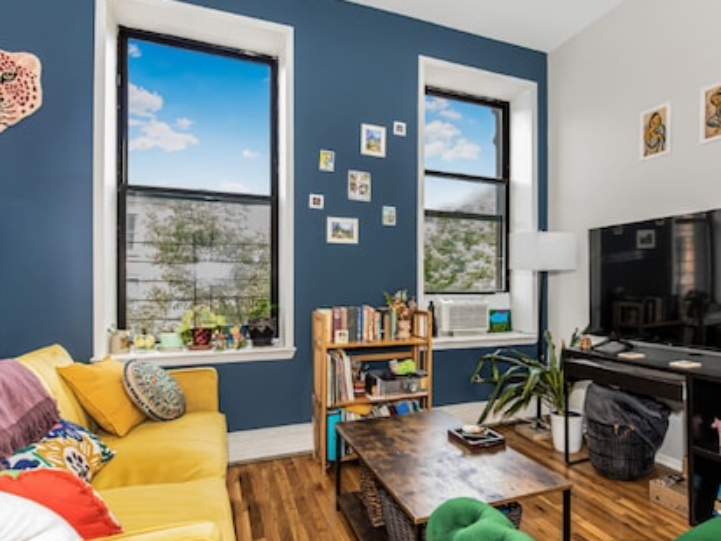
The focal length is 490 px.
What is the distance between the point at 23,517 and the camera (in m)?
1.10

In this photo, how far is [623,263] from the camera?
2.84 meters

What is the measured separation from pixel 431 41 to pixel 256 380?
272 cm

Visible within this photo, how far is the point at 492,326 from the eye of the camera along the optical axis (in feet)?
12.7

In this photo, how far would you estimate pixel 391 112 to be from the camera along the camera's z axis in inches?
140

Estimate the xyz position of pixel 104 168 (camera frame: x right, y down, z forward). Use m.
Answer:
(-1.40, -0.57, 3.06)

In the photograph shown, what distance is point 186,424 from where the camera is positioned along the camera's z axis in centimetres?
249

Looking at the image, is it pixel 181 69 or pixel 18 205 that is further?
pixel 181 69

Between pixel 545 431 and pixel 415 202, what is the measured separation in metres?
1.93

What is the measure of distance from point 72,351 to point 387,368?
1.82 m

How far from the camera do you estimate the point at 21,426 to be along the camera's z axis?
73.2 inches

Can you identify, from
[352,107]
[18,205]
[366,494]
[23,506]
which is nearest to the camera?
[23,506]

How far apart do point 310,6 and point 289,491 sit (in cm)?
304

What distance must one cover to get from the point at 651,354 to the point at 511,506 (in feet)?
4.78

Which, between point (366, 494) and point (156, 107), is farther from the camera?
point (156, 107)

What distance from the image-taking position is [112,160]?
3.33 metres

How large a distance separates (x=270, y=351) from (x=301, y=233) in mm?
787

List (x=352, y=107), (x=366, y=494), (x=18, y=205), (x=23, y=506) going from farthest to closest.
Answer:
(x=352, y=107) > (x=18, y=205) > (x=366, y=494) > (x=23, y=506)

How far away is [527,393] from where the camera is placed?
311 centimetres

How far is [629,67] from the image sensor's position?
309 centimetres

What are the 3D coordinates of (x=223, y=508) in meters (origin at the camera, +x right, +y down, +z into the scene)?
(-0.44, 0.80, 1.72)

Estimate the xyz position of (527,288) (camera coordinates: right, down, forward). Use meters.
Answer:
(1.39, 0.15, 3.89)

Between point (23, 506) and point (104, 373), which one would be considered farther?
point (104, 373)
